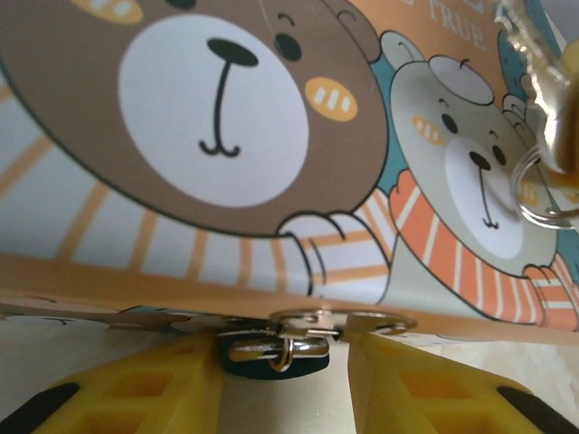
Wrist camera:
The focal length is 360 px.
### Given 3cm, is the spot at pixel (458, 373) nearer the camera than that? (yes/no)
no

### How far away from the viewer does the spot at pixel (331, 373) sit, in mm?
116mm

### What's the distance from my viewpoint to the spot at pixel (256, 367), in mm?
91mm

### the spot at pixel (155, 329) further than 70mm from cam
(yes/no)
yes

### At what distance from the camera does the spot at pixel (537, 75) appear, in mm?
52mm

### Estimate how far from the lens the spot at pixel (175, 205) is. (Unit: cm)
3.6cm

